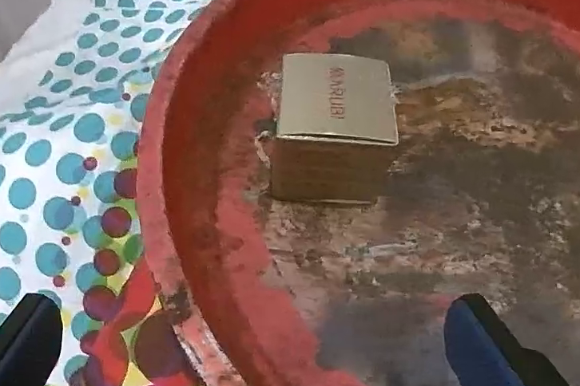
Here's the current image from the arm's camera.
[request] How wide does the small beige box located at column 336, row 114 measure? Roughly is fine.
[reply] 4 centimetres, roughly.
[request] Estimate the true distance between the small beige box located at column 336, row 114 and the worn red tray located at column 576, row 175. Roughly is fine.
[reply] Estimated: 14 centimetres.
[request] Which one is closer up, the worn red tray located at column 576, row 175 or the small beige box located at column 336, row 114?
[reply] That would be the small beige box.
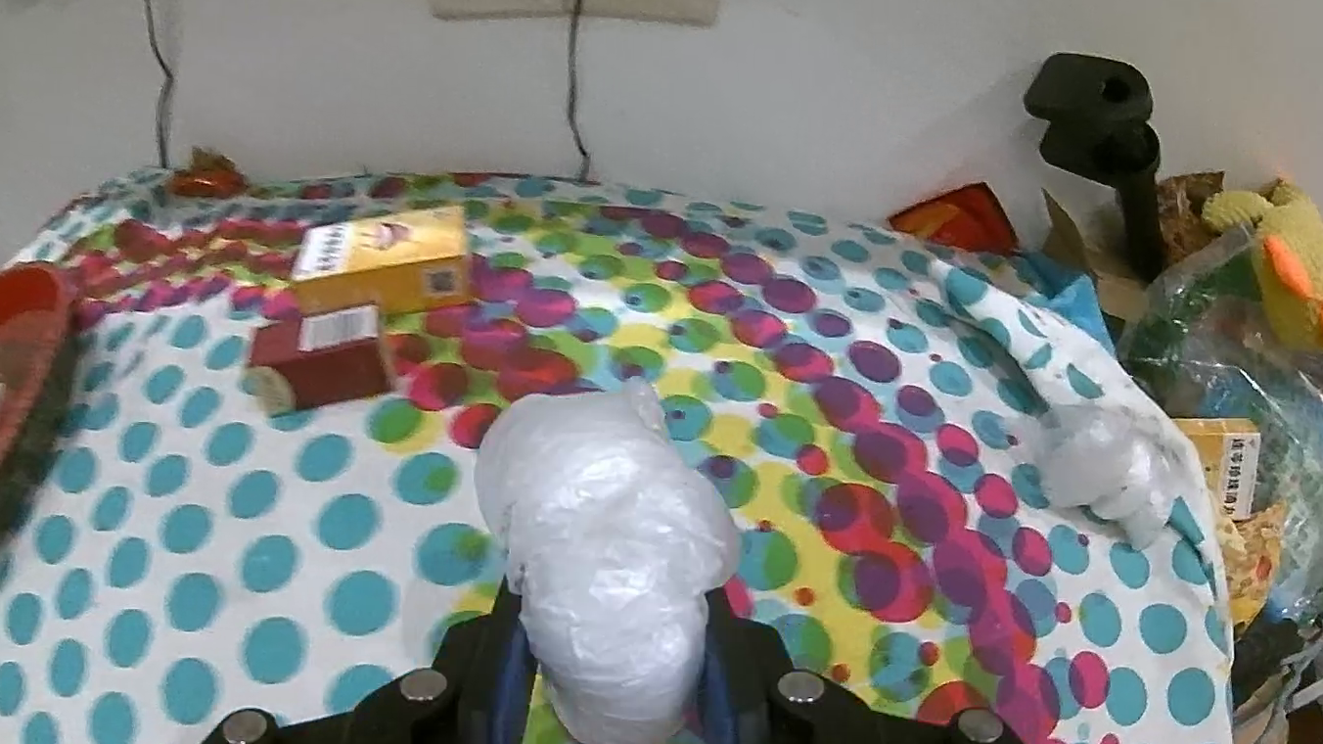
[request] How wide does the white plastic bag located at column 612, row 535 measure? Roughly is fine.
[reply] 4 centimetres, roughly.
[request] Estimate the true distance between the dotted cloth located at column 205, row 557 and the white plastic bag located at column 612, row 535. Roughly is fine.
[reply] Estimated: 18 centimetres.
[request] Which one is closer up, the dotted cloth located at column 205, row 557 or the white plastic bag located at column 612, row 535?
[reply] That would be the white plastic bag.
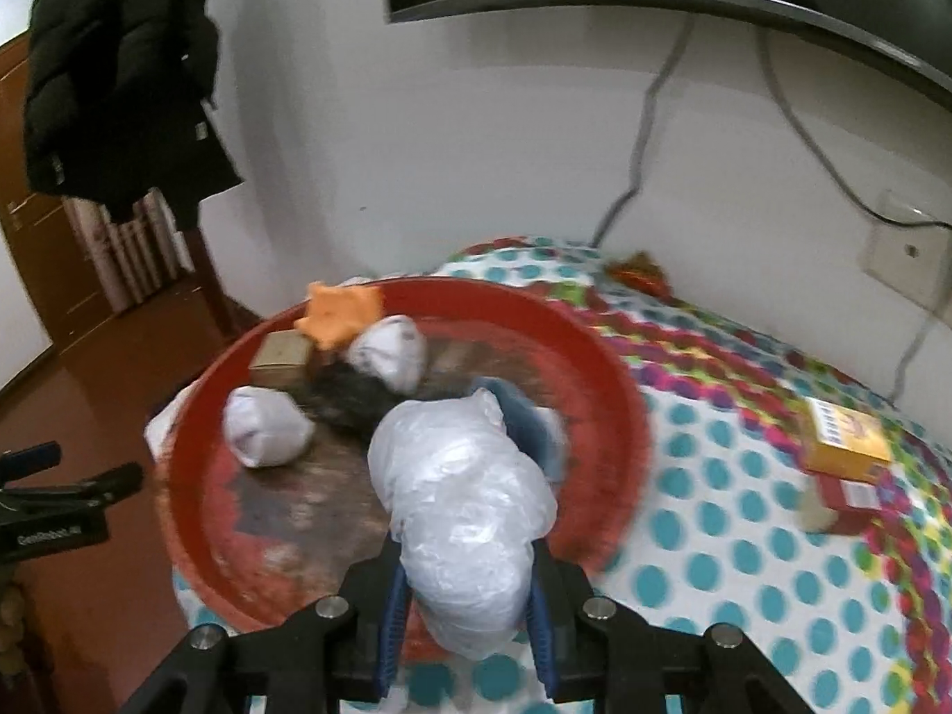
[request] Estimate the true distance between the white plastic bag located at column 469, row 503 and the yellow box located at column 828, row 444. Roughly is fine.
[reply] Estimated: 29 centimetres.
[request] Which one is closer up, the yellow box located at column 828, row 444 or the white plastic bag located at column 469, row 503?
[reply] That would be the white plastic bag.
